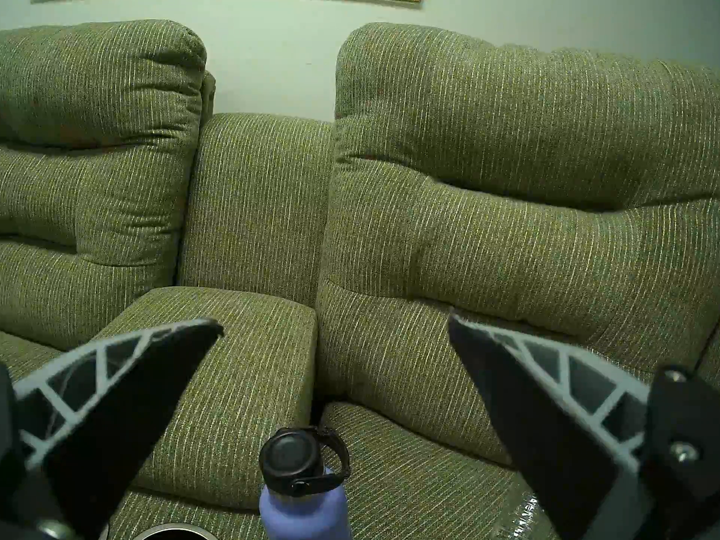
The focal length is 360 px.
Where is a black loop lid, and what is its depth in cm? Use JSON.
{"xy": [290, 457], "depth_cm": 25.6}
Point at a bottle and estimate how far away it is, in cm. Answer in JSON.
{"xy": [303, 506], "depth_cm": 25.2}
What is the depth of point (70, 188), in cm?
63.7
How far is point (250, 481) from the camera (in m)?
0.341
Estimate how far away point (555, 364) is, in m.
0.072
